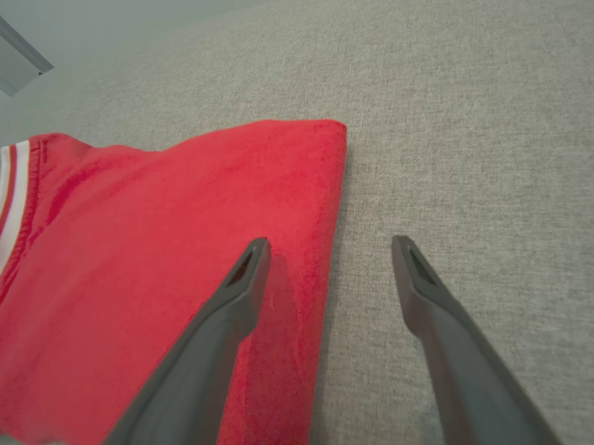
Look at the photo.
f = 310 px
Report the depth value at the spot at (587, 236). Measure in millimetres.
104

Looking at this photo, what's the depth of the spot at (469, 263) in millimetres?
114

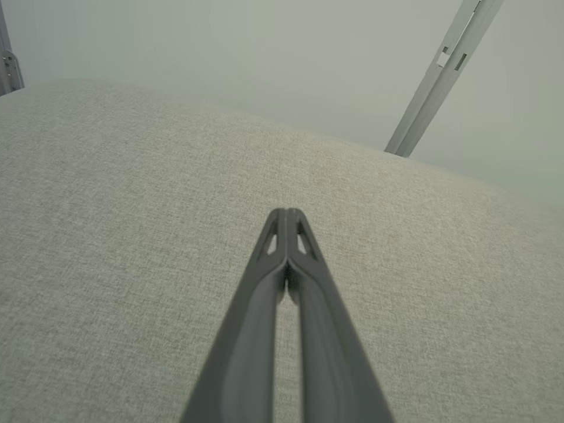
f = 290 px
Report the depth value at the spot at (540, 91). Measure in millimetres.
619

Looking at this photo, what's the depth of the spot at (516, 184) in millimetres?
770

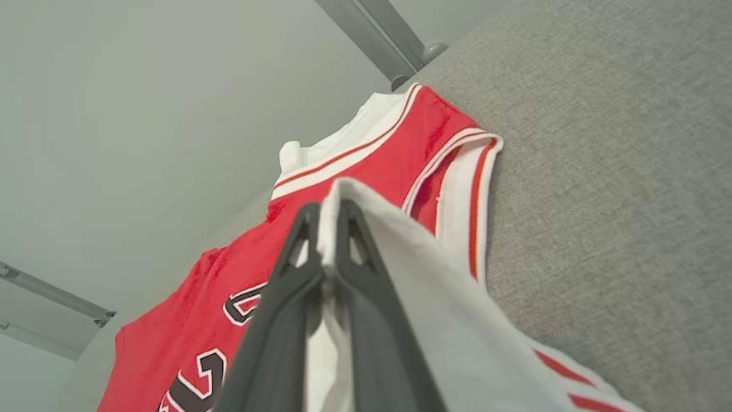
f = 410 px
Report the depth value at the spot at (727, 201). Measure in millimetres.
145

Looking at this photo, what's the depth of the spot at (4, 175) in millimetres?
701

